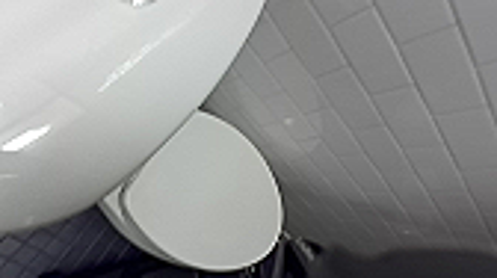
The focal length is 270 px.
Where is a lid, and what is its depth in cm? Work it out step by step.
Pixel: (208, 193)
Endpoints: (155, 253), (259, 156)
Size in pixels = sqrt((259 - 155)**2 + (253 - 156)**2) = 142 px
Actual size ~ 37.0 cm
Depth = focal length * actual size / size in pixels = 270 * 37.0 / 142 = 70.4 cm
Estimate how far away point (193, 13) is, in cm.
23.7
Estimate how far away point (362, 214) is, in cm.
82.0
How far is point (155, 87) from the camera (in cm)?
20.7
